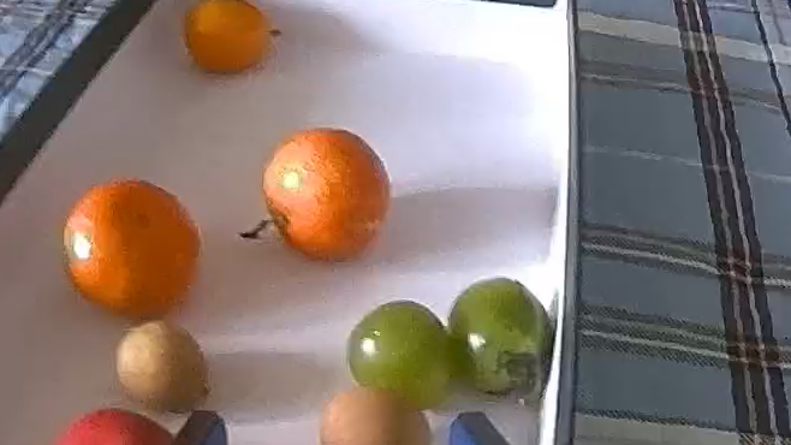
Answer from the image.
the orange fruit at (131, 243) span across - 4.0 centimeters.
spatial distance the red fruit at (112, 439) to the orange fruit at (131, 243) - 6.8 centimeters.
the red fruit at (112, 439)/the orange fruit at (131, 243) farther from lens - The orange fruit.
